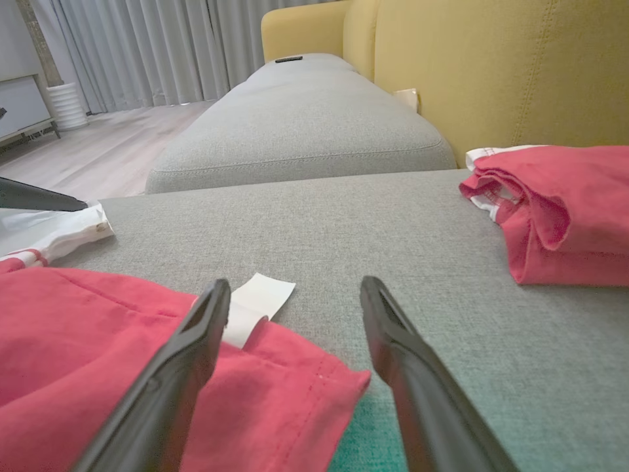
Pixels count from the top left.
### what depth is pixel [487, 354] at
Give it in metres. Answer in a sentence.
Pixel [487, 354] is at a depth of 0.138 m.

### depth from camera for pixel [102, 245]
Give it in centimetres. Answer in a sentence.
Along the camera's viewing axis, pixel [102, 245] is 23.1 cm out.

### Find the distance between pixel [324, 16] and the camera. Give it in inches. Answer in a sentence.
Seen from the camera, pixel [324, 16] lies at a depth of 95.1 in.

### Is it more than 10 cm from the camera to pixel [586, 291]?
yes

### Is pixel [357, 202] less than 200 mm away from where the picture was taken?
no

